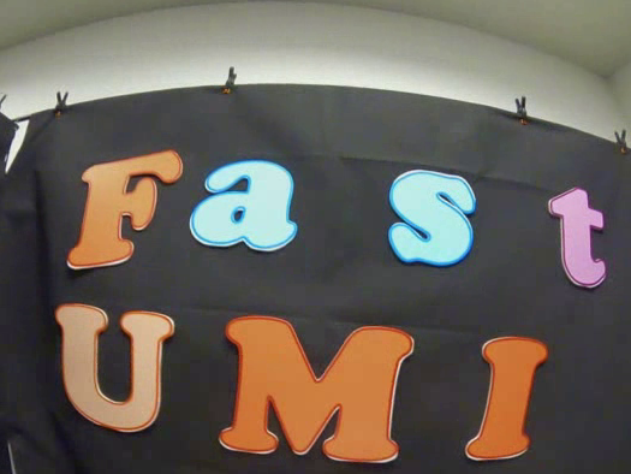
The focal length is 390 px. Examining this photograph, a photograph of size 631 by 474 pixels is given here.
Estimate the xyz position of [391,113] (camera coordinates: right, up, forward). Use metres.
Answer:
(0.180, 0.348, 0.888)

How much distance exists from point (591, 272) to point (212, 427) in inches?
37.44

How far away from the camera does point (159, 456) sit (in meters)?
0.62

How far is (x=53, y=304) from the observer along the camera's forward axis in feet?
2.43

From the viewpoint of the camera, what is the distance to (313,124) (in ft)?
2.89

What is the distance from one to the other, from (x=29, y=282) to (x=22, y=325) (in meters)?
0.13

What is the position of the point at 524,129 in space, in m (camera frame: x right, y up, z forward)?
(0.543, 0.356, 0.887)

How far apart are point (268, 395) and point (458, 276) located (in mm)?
463

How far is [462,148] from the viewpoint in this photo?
2.804 feet

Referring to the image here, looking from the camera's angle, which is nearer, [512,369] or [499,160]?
[512,369]

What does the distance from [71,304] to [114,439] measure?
35.8 cm

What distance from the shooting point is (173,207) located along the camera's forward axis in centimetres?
81.4

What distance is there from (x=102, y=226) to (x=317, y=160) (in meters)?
0.52

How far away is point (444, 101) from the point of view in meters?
0.91

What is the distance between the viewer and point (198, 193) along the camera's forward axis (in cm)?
82.8

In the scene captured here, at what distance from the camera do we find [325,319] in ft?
2.32

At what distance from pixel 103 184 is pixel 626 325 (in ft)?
4.45

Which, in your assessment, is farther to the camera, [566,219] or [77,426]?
[566,219]

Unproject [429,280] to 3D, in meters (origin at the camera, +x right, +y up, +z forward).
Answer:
(0.227, -0.092, 0.738)

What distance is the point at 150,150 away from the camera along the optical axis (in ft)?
2.88

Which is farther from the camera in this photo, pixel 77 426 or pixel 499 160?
pixel 499 160
